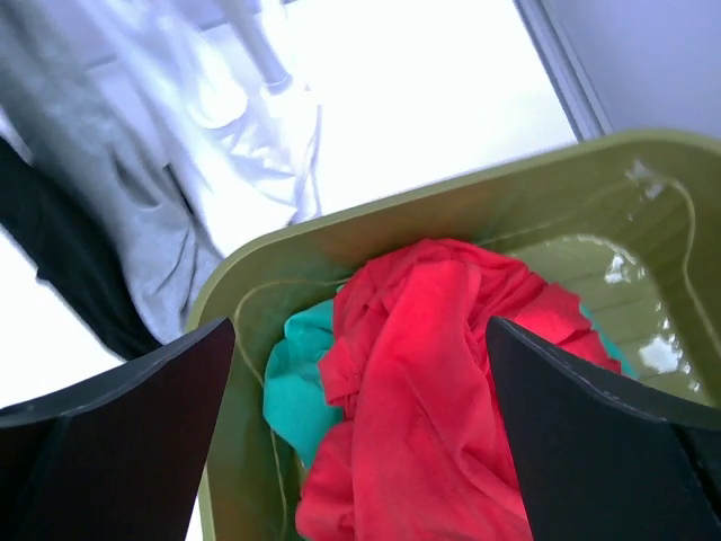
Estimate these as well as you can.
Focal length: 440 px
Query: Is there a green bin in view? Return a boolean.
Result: true
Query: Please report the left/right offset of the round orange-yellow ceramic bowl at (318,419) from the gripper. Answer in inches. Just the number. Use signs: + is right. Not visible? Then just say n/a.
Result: n/a
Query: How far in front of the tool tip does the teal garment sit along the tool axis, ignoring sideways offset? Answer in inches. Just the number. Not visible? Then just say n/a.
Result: 2.8
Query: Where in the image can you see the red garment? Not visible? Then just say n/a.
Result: (439,372)
